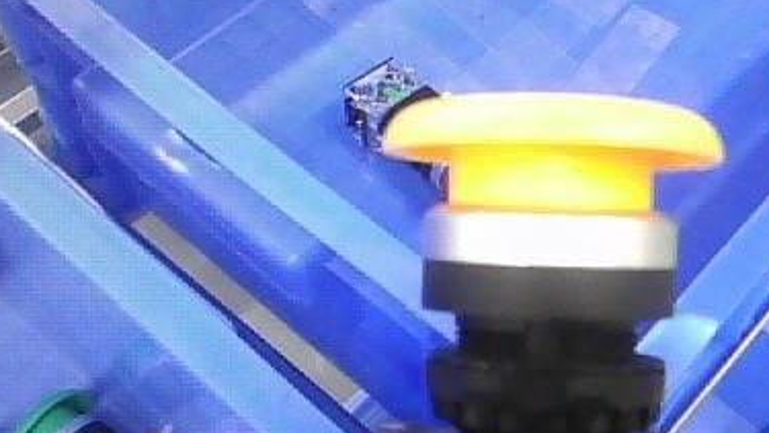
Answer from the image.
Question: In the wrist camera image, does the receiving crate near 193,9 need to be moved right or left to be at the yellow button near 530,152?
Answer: Right.

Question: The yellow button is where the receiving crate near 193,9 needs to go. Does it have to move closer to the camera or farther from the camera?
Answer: Closer.

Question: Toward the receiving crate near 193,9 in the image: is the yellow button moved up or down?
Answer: Up.

